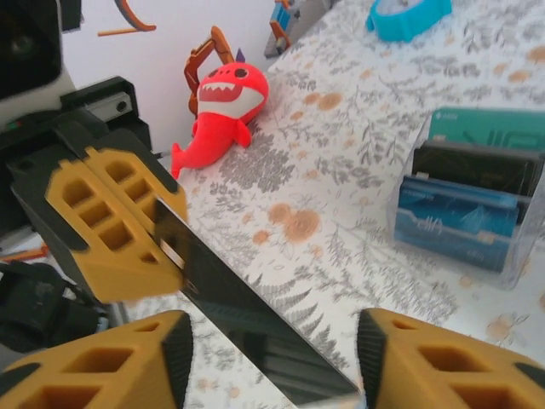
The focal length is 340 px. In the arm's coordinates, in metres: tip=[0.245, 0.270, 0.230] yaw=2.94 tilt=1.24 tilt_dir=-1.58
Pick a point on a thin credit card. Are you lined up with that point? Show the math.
Thin credit card: pixel (247, 315)
Going straight down, the gripper lands at: (314, 354)
Error right in the image: about -0.021 m
Error up in the image: about 0.014 m
Image right, in the arm's axes = (cos(yaw), sin(yaw)) = (cos(2.94), sin(2.94)) = (-0.980, 0.200)
Image up, in the arm's axes = (-sin(yaw), cos(yaw)) = (-0.200, -0.980)
Move = error right * image right + error up * image up = -0.021 * (-0.980, 0.200) + 0.014 * (-0.200, -0.980) = (0.018, -0.018) m
Target = tip + move = (0.245, 0.270) + (0.018, -0.018) = (0.263, 0.252) m
Distance to move = sqrt(0.018^2 + (-0.018)^2) = 0.025 m
Lined up (within 0.02 m)? 0.025 >= 0.02, so no
